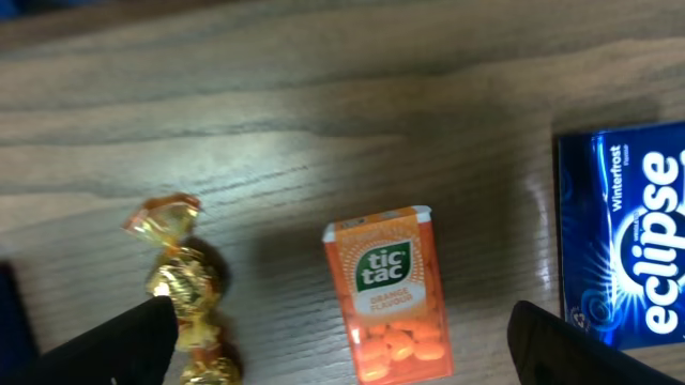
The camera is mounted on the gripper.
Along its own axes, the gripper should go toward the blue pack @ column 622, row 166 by 9.0 cm to the right and 3.3 cm up.
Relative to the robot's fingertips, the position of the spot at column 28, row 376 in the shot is lower.
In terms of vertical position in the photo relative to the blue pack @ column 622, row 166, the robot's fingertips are further down.
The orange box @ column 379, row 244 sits 3.3 cm from the gripper's fingertips.
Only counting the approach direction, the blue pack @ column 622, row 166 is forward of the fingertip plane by 3.9 cm.
